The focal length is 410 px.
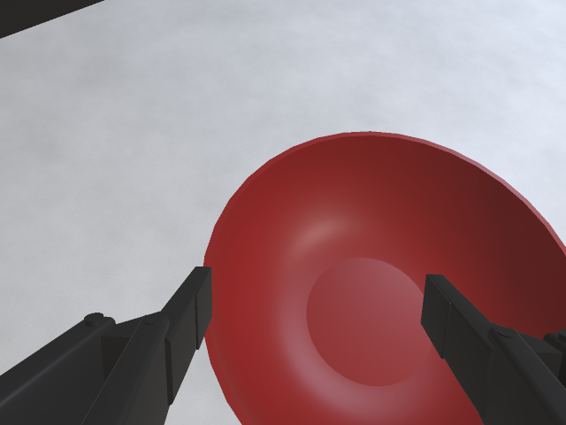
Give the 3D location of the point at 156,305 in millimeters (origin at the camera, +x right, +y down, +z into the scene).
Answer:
(-69, 51, 227)

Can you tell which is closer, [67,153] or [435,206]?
[435,206]

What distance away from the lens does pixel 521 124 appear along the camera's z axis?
1.060 ft

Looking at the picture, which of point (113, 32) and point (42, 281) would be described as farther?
point (113, 32)

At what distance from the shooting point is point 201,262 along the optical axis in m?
0.242

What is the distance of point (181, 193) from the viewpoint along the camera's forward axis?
0.264 meters

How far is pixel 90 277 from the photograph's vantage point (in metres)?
0.231

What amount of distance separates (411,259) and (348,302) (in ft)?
0.160

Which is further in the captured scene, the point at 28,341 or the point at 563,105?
the point at 563,105

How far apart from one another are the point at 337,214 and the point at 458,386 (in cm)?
11.1

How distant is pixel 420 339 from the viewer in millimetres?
227

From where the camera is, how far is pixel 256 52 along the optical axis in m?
0.336

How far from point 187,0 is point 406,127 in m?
0.219

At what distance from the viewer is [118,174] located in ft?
0.874

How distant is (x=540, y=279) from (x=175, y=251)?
19.8 centimetres

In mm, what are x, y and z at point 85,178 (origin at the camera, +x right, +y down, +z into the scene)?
(-125, -22, 263)

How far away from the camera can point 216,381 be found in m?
0.211
